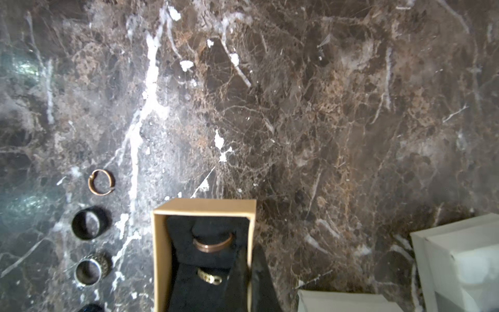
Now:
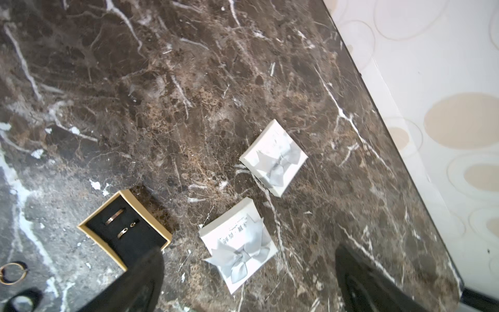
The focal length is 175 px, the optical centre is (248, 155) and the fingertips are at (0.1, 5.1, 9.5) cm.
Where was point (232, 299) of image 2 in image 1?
out of view
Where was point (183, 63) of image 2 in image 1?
[416, 37]
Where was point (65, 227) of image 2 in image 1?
[165, 169]
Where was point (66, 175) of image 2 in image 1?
[198, 108]
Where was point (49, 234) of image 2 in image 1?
[148, 165]
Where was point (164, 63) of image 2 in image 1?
[389, 24]
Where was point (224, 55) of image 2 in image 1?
[487, 54]
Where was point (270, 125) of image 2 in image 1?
out of view
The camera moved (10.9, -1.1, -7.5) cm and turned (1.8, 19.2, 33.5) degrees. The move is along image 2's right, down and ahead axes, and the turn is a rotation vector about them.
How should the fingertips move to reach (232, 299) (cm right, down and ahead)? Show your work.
Match in image 1: out of view, so can't triangulate
Depth by eye ~ 23.8 cm
Right of the camera ~ -2.1 cm
Down from the camera ~ 18.4 cm
From the fingertips = (right, down, depth) - fingertips = (-2.1, 18.4, 23.8) - (0.1, 5.1, 9.5) = (-2.2, 13.3, 14.3) cm
Between the fingers? no
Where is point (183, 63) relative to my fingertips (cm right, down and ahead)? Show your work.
Match in image 1: (416, 37)
Lens distortion: small
With the camera's turn undone = (416, 37) rotated by (-1.8, -19.2, -33.5) degrees = (260, 17)
Shift in x = 260 - 183 = 77 px
Pixels from centre = 260 - 248 = 12 px
Depth = (focal length * move right - pixels from centre * move ahead) / shift = (175 * 10.9 - 12 * (-7.5)) / 77 = (1907.5 - (-90)) / 77 = 1997.5 / 77 = 25.9 cm
Right of the camera ~ -9.7 cm
Down from the camera ~ -12.8 cm
From the fingertips = (right, down, depth) - fingertips = (-9.7, -12.8, 25.9) - (0.1, 5.1, 9.5) = (-9.8, -17.9, 16.4) cm
Between the fingers? no
